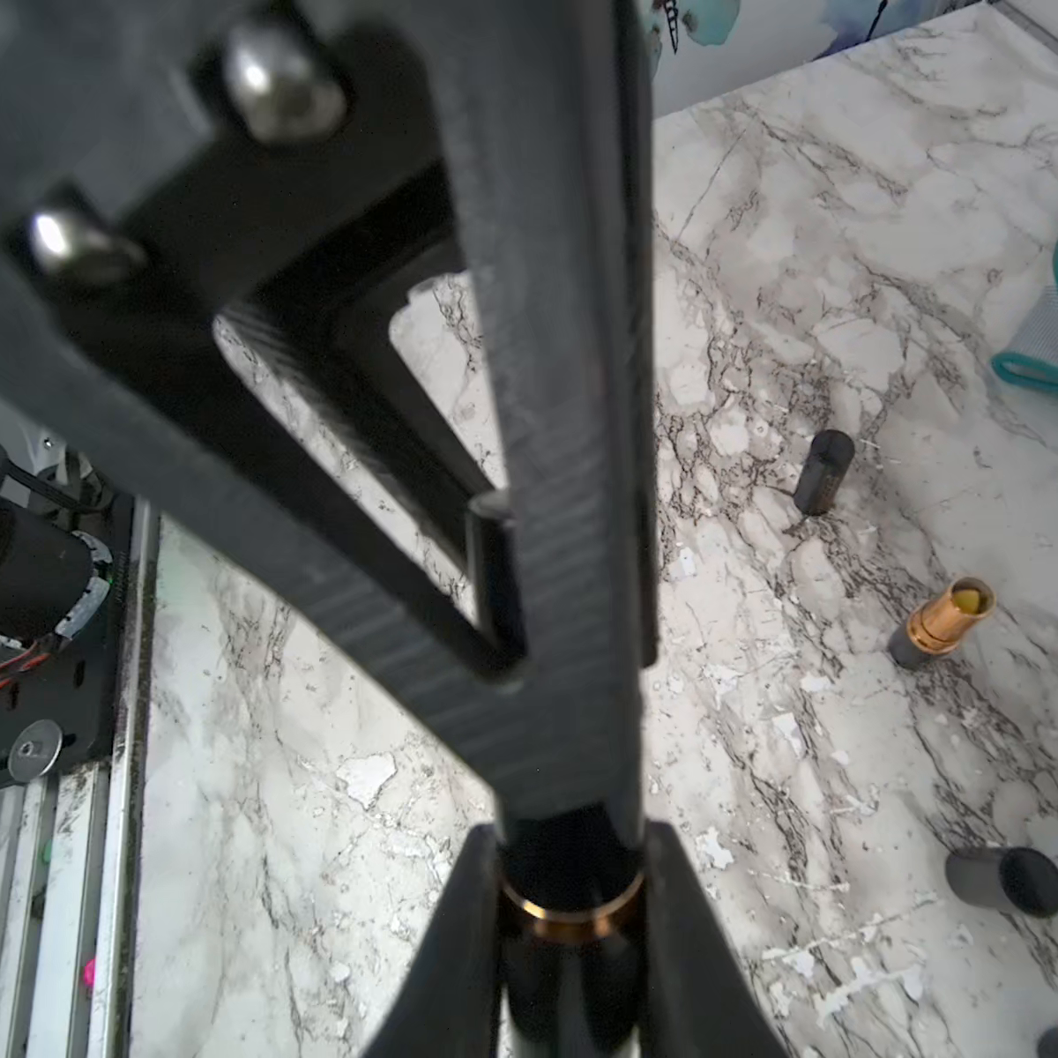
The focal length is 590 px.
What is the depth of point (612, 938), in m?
0.074
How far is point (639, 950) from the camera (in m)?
0.075
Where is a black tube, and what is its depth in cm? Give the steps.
Position in the image: (1007, 879)
Edge pixels: (1000, 909), (1011, 847)
Size in the image = √((1011 − 1000)² + (909 − 847)²) = 63 px
Real size ≈ 2.2 cm
Distance from the camera = focal length × real size ÷ size in the image = 590 × 2.2 ÷ 63 = 20.6 cm
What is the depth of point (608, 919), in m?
0.073
